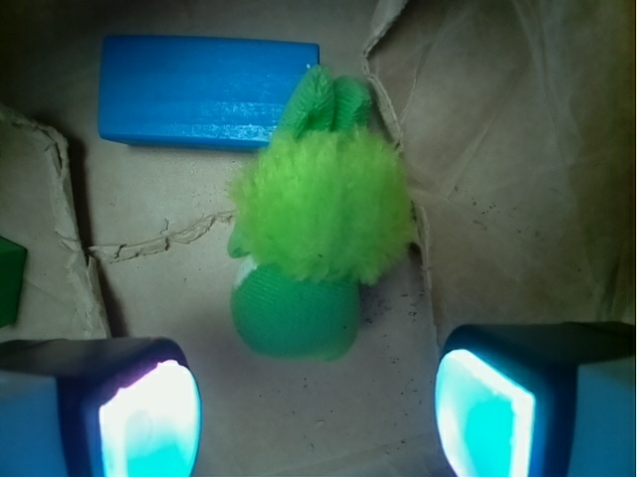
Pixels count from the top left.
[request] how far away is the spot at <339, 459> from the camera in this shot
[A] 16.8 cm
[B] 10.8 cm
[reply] B
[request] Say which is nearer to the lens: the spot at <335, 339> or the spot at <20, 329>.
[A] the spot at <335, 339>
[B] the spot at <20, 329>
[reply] A
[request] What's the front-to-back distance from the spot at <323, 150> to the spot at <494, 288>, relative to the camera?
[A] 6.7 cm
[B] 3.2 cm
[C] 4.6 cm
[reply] B
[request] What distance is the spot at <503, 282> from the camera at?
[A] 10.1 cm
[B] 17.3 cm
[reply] A
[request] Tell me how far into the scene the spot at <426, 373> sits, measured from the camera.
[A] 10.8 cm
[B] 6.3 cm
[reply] A
